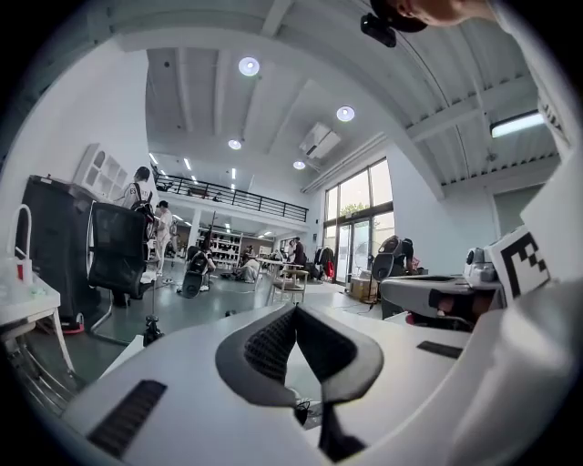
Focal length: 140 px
(1) How far do you reckon the point at (183, 197) is from the point at (382, 268)?
[A] 6.3 meters
[B] 13.8 meters
Solution: A
(2) Depth estimate for the point at (183, 197), please.
[A] 4.4 meters
[B] 8.4 meters
Solution: A
(3) Distance from camera to the point at (382, 268): does it exceed 0.7 meters?
[A] No
[B] Yes
Solution: B
(4) So how far away from us is the point at (391, 151) in this picture?
[A] 0.5 meters
[B] 0.9 meters
[C] 1.6 meters
[D] 3.1 meters
Solution: D
(5) Depth estimate for the point at (247, 234), please.
[A] 50.6 meters
[B] 24.9 meters
[C] 6.0 meters
[D] 12.2 meters
Solution: C
(6) Tell which is farther away: the point at (247, 171) or the point at (388, 233).
[A] the point at (247, 171)
[B] the point at (388, 233)
Solution: A
